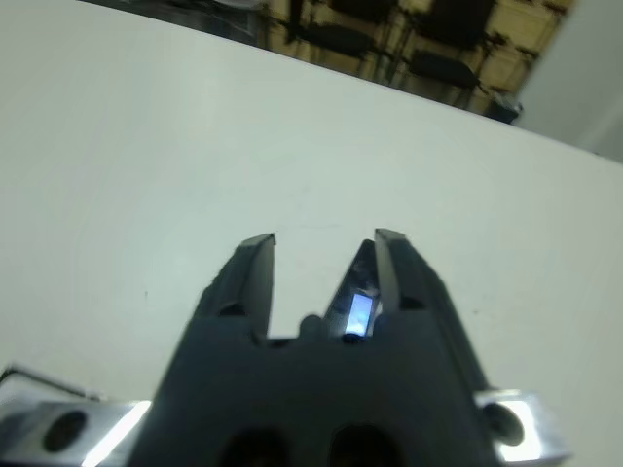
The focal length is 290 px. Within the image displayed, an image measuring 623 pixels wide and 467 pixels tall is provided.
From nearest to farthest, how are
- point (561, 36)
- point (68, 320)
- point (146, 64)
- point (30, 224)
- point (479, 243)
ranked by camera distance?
point (68, 320) < point (30, 224) < point (479, 243) < point (146, 64) < point (561, 36)

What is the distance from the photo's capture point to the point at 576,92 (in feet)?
7.372

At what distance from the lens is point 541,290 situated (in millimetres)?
246

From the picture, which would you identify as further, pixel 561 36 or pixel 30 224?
pixel 561 36

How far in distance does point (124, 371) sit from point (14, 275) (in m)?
0.098

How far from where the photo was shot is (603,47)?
1998 millimetres

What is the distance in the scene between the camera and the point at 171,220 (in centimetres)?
22.0

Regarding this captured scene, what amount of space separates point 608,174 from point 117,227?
25.86 inches

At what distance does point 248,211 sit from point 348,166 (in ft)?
0.431

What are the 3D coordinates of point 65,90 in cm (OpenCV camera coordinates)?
(-28.7, -17.8, 31.5)

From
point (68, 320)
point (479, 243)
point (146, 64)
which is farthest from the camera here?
point (146, 64)

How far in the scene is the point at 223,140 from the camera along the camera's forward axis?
30.5 cm

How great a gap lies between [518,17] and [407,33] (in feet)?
2.624

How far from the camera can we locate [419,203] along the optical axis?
29.6 cm

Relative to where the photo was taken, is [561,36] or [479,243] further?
[561,36]

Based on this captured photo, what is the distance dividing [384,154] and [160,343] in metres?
0.306

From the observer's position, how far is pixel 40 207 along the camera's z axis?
205 mm

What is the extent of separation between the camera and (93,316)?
16.3cm

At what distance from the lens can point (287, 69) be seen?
1.576ft

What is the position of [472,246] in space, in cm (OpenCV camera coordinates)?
(14.0, -0.3, 26.7)

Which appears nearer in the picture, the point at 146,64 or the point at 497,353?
the point at 497,353

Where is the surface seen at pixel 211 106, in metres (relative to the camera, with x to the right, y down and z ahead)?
(-0.133, -0.174, 0.349)

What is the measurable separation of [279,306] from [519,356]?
0.551 ft
